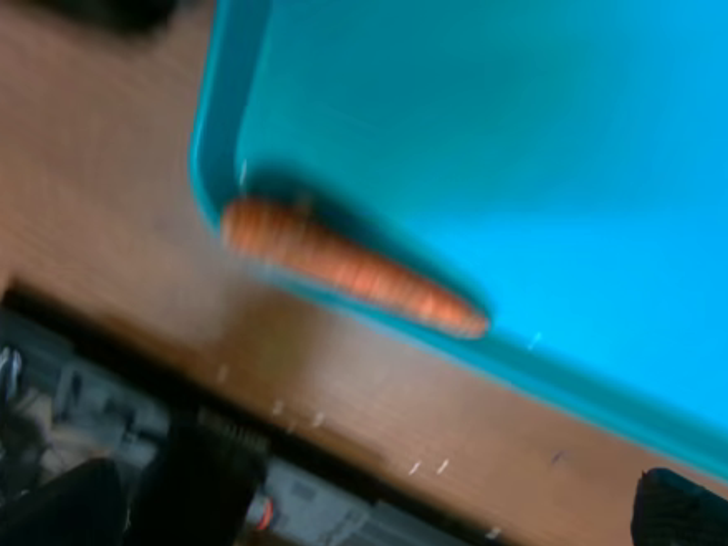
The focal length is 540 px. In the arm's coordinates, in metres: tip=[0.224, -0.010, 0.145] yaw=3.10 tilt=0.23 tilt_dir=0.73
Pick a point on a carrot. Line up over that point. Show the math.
Carrot: pixel (267, 232)
Spot straight below the gripper: (442, 170)
Offset right in the image ≈ -0.067 m
Offset up in the image ≈ -0.022 m
Image right, in the arm's axes = (cos(yaw), sin(yaw)) = (cos(3.10), sin(3.10)) = (-0.999, 0.042)
Image up, in the arm's axes = (-sin(yaw), cos(yaw)) = (-0.042, -0.999)
Move = offset right × image right + offset up × image up = -0.067 × (-0.999, 0.042) + (-0.022) × (-0.042, -0.999) = (0.068, 0.019) m
Target = tip + move = (0.224, -0.010) + (0.068, 0.019) = (0.292, 0.009) m
Distance to move = √(0.068² + 0.019²) = 0.071 m
Lined up to begin with (within 0.02 m)? 0.071 ≥ 0.02, so no
